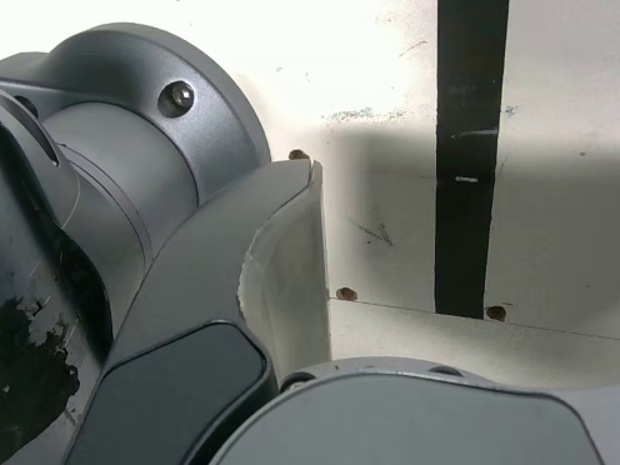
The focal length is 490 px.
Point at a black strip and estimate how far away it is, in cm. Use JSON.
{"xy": [469, 98], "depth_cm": 15.6}
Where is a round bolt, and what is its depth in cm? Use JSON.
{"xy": [176, 98], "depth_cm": 17.2}
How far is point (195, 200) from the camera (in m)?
0.184
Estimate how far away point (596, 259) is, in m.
0.174
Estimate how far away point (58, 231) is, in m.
0.125
